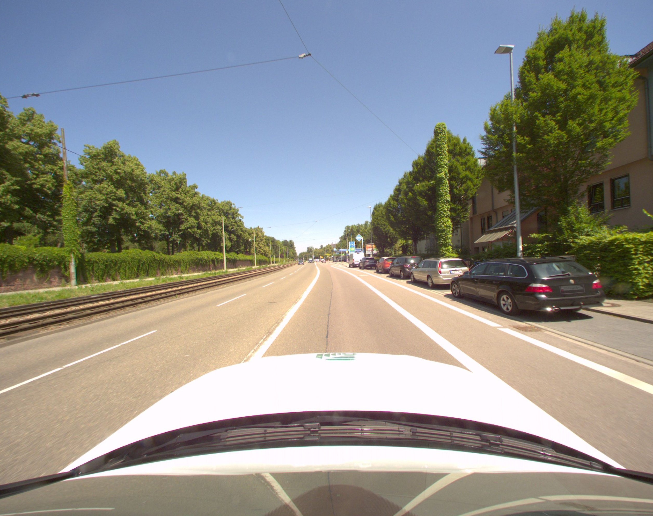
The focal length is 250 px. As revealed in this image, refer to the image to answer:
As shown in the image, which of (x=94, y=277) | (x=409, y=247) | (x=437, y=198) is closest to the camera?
(x=437, y=198)

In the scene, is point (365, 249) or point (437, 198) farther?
point (365, 249)

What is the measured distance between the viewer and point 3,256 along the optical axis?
54.6 feet

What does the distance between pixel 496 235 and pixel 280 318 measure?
15313 mm

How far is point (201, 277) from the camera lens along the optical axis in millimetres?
27182

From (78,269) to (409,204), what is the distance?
2826 centimetres

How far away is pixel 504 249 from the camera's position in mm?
12314

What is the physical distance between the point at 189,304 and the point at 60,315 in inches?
171

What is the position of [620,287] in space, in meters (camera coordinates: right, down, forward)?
(8.64, 0.85, 7.13)

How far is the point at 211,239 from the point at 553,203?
5410 centimetres

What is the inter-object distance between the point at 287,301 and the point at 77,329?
18.1 ft

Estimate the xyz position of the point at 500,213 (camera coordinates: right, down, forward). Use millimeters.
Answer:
(14570, -3618, 20587)

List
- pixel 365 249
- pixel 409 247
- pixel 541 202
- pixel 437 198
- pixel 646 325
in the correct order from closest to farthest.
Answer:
pixel 646 325, pixel 541 202, pixel 437 198, pixel 409 247, pixel 365 249

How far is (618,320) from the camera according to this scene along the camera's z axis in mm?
5462

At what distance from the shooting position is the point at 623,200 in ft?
36.6

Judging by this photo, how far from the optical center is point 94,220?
27.5 m

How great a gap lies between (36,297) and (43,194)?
1014 inches

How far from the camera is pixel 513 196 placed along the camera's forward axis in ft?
36.3

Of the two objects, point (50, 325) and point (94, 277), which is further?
point (94, 277)

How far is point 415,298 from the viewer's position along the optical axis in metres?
9.50

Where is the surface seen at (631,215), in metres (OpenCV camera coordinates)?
(13.59, -1.87, 10.79)

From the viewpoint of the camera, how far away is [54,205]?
25.0 meters

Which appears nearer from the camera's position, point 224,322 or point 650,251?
point 224,322
